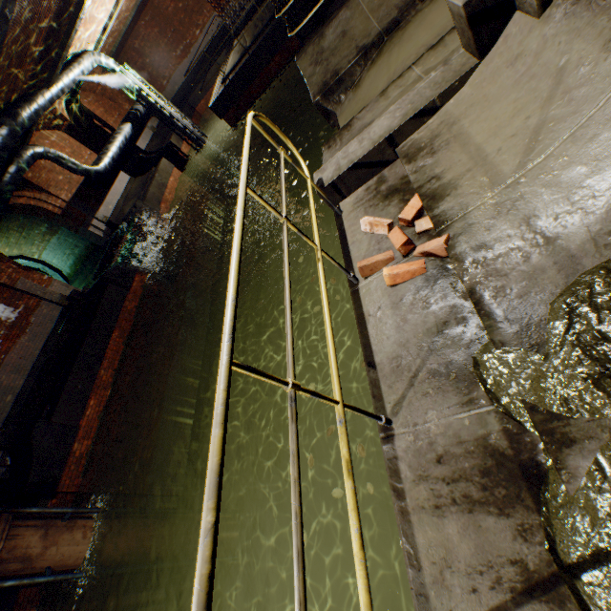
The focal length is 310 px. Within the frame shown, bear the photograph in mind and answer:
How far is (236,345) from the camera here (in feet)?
42.6

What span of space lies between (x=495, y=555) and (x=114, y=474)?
10.5m

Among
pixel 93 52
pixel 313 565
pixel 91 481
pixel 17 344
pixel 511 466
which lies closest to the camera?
pixel 511 466

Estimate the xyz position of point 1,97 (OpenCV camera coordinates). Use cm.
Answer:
(-887, -606, 891)

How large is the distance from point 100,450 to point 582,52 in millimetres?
11828

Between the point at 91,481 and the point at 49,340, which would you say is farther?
the point at 49,340

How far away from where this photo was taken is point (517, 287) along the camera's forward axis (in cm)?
171

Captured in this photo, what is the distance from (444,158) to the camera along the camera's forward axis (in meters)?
2.50

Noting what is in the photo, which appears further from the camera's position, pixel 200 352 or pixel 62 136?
pixel 62 136

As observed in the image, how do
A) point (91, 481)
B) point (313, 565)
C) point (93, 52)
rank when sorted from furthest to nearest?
point (93, 52), point (91, 481), point (313, 565)

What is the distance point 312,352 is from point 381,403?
833 cm

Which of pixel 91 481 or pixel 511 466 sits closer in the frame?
pixel 511 466

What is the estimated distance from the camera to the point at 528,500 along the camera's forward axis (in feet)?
4.62

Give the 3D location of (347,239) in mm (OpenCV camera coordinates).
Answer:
(431, -673, 3098)

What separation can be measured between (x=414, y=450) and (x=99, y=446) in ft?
33.6

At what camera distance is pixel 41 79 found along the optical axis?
998cm

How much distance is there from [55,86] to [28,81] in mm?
1465

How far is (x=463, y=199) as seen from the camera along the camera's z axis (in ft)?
7.25

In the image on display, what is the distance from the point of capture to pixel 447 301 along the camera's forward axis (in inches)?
82.4

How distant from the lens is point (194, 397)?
468 inches

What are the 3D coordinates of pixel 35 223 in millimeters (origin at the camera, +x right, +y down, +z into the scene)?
(-12759, -3862, 14453)

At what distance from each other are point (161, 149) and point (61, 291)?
11067 mm

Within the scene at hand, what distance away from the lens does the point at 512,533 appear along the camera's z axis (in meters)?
1.40
